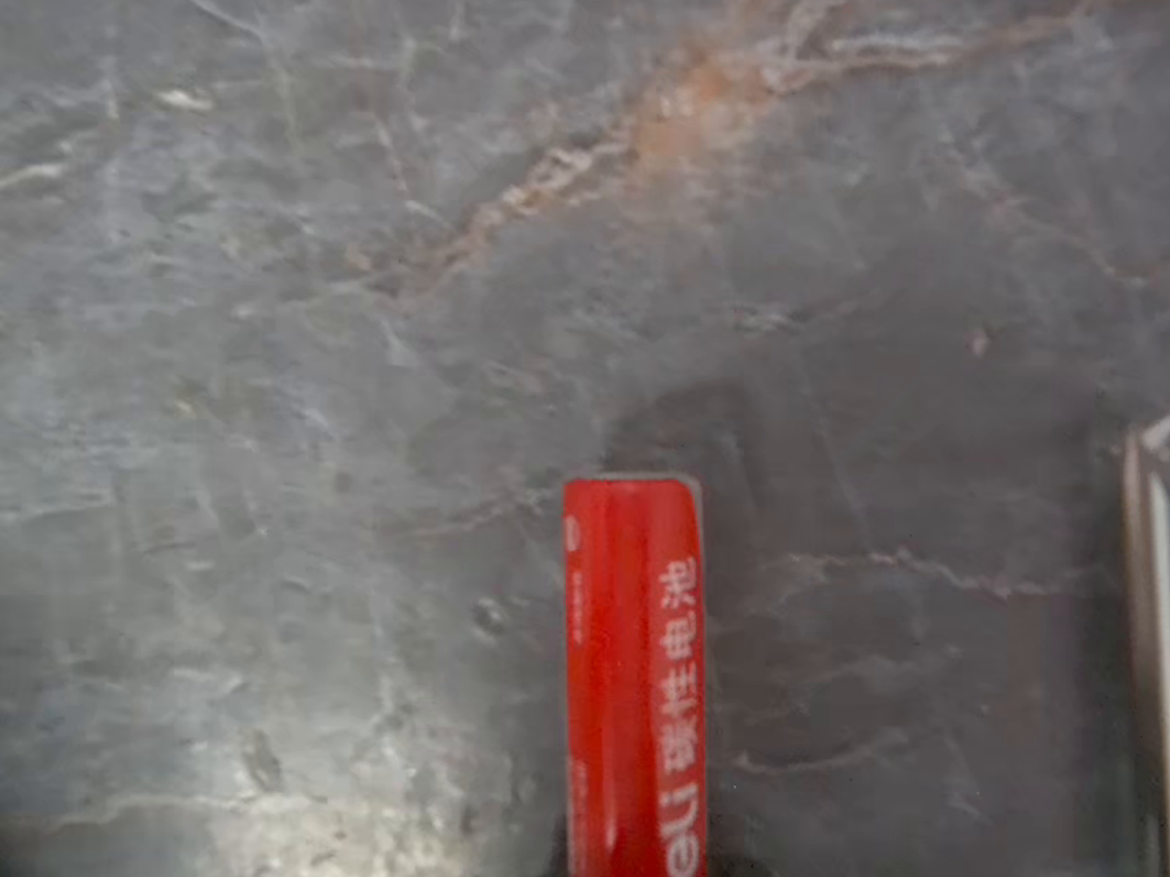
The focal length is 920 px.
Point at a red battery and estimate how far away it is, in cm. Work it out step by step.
Pixel: (633, 791)
Edges: (569, 720), (705, 718)
Size in pixels = sqrt((705 - 569)^2 + (720 - 718)^2) = 136 px
True size: about 1.3 cm
Depth = focal length * true size / size in pixels = 920 * 1.3 / 136 = 8.8 cm
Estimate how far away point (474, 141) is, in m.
0.096
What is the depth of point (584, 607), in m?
0.086
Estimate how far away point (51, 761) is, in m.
0.105
